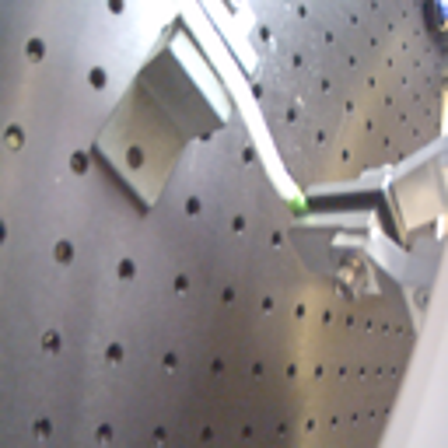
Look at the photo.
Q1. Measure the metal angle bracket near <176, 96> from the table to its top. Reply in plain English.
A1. Its top is 1.2 inches up.

